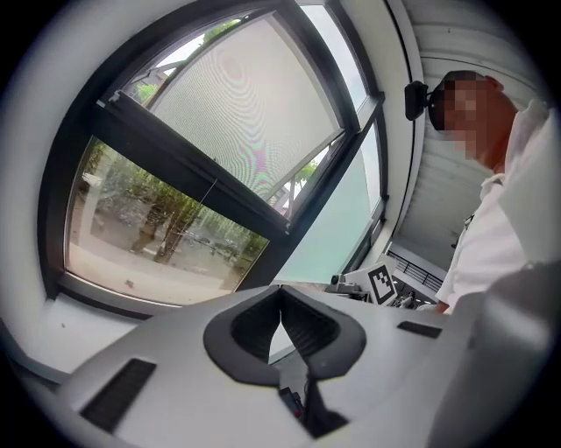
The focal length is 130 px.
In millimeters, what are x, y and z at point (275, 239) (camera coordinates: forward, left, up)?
(639, 16, -81)

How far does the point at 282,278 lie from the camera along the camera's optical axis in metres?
0.983

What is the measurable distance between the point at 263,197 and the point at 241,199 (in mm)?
435

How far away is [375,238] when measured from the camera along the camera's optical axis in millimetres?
2570

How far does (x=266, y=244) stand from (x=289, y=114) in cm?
73.2

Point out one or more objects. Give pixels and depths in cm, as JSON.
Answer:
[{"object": "pale sheet", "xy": [245, 114], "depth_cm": 52.4}]

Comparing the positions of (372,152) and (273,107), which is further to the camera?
(372,152)

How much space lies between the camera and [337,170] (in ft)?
2.195

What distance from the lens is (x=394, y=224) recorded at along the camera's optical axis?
2459 mm

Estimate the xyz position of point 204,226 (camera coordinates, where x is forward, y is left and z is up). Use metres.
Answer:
(0.587, 0.357, -0.016)

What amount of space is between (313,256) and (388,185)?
1811 millimetres

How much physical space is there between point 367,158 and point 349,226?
776 mm

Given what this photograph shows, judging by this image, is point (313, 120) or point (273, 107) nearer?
point (273, 107)

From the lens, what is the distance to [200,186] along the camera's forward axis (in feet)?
1.151

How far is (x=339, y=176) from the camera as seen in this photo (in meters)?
0.692

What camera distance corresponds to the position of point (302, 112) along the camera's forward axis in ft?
1.973

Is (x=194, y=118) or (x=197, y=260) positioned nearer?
(x=194, y=118)

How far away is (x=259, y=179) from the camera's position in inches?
30.84
